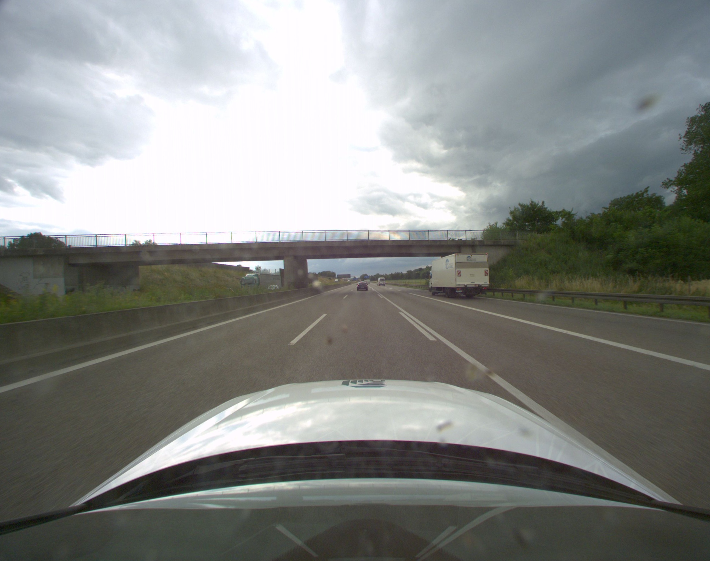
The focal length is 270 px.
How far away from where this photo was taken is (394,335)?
725 cm

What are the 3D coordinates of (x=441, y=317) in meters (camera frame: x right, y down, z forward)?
(3.16, 1.49, 10.37)

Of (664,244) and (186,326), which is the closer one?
(186,326)

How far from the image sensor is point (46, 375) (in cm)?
463

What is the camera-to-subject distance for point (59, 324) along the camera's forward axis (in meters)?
5.42

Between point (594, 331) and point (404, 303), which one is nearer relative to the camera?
point (594, 331)

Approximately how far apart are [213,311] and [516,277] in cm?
2522

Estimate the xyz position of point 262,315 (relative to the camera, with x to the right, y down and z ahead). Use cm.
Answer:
(-474, 173, 1289)

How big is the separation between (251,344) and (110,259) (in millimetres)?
30934

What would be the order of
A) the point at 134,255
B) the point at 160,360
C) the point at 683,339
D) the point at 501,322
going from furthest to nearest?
the point at 134,255, the point at 501,322, the point at 683,339, the point at 160,360

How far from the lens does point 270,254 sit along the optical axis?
3000cm

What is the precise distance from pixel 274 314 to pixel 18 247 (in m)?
30.8

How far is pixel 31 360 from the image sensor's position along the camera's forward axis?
484cm

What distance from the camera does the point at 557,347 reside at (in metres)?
5.71

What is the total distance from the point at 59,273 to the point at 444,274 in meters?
36.9

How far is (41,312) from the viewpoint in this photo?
5508 millimetres

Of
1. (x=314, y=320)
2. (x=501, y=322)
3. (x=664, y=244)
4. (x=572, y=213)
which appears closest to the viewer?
(x=501, y=322)

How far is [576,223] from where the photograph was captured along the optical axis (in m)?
34.2

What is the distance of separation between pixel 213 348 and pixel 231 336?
148cm

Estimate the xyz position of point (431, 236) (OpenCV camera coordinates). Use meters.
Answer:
(8.70, -5.12, 32.29)

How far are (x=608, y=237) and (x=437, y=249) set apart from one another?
59.1 feet

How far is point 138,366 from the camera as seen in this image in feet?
16.6

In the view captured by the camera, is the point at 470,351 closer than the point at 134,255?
Yes
